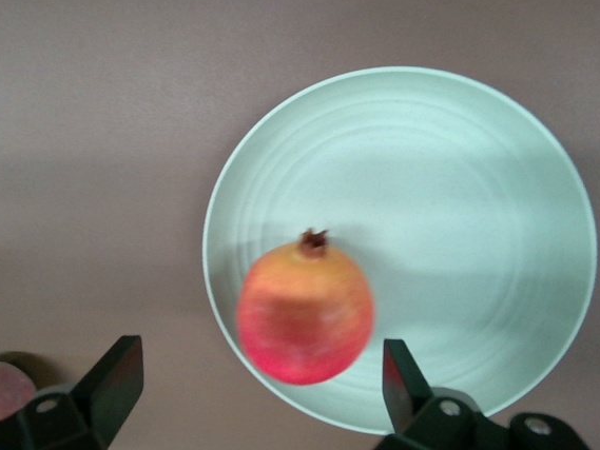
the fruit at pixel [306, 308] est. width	8.0cm
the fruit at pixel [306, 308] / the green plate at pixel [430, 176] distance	11.3cm
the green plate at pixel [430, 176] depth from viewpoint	25.2cm
